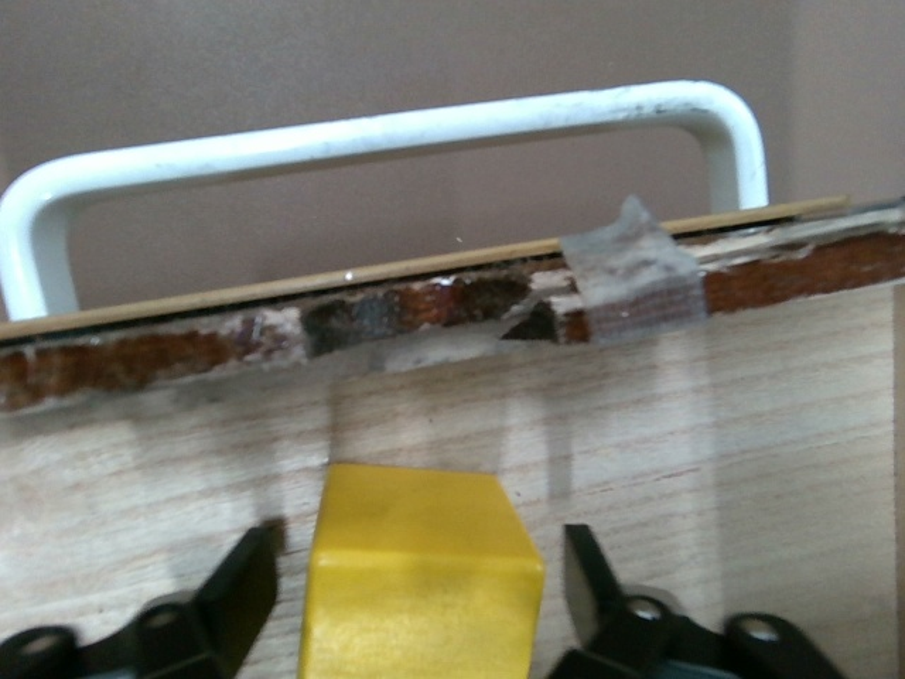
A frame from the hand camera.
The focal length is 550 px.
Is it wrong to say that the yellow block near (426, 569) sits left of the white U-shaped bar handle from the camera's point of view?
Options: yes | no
yes
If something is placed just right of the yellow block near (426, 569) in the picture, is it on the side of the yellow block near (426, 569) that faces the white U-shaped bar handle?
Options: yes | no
no
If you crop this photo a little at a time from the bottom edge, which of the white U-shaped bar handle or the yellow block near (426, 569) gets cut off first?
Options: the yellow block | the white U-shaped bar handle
the yellow block
